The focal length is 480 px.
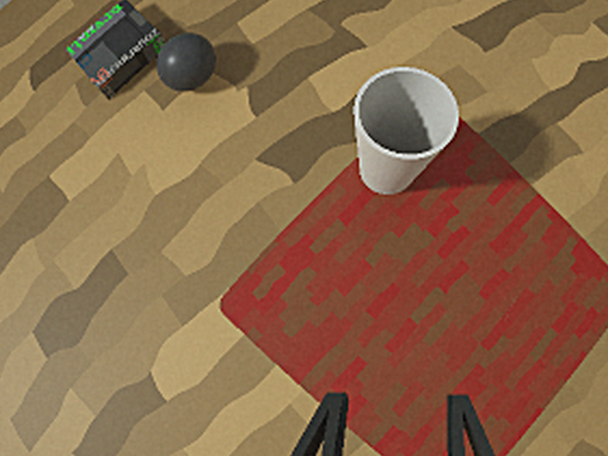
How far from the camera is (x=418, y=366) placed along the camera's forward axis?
0.369 m

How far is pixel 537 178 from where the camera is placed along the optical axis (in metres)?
0.399

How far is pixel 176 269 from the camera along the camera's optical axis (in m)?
0.402

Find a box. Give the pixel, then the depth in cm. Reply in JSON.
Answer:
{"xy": [115, 48], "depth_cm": 42.5}

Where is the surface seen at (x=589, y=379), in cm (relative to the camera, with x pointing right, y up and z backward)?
(25.2, -13.1, -35.5)

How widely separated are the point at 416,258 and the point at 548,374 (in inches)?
6.15

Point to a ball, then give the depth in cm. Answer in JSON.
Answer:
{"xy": [187, 61], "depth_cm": 39.1}

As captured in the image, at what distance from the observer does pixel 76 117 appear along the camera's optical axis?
0.443m

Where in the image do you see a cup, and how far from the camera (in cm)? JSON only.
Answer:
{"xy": [401, 126], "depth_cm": 37.5}

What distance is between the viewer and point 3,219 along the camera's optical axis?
42.8 cm

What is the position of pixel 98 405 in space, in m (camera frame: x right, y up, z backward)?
(-0.191, -0.142, -0.382)

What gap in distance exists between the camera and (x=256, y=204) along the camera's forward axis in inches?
16.10

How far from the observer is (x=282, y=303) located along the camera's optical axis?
1.275 ft

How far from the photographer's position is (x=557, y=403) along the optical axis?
1.158ft
